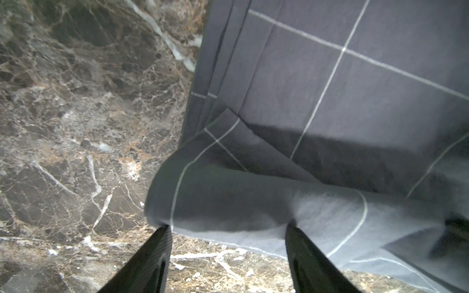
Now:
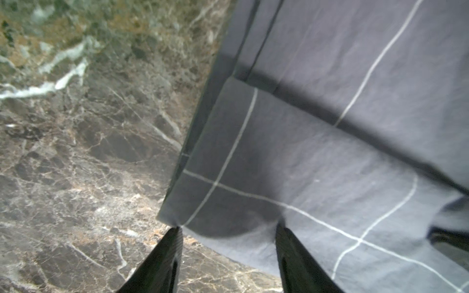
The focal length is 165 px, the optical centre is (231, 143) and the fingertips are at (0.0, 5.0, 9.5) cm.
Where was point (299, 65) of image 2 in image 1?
out of view
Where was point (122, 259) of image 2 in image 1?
[96, 183]
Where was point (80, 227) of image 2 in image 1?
[46, 141]
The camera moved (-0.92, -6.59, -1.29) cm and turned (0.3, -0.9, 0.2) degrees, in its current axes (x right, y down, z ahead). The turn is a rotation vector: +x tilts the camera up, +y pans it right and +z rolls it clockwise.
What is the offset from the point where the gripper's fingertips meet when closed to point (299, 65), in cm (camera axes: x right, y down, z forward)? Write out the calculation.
Match in image 1: out of view, so can't triangulate
Depth by eye ~ 7.8 cm
Right of the camera ~ 3.2 cm
Down from the camera ~ -3.5 cm
Offset = (right, down, depth) - fingertips = (3.2, -3.5, 7.8) - (0.0, 5.0, 9.5) = (3.2, -8.5, -1.7) cm
Is that point where the fingertips would close? no
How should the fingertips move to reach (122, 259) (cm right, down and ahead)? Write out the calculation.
Match in image 1: (96, 183)
Lens distortion: small
Corrected for the turn = (96, 183) rotated by (-0.3, 0.9, -0.2) degrees = (100, 184)
Parallax in y = 184 - 259 = -75 px
Pixels from centre = 184 - 143 = 41 px
Depth = (focal length * move down - pixels from centre * move ahead) / parallax = (165 * (-6.59) - 41 * (-1.29)) / (-75) = (-1087.35 - (-52.89)) / (-75) = -1034.46 / (-75) = 13.8 cm
Right of the camera ~ -9.1 cm
Down from the camera ~ 9.1 cm
Offset = (right, down, depth) - fingertips = (-9.1, 9.1, 13.8) - (0.0, 5.0, 9.5) = (-9.1, 4.1, 4.3) cm
Is that point where the fingertips would close? no
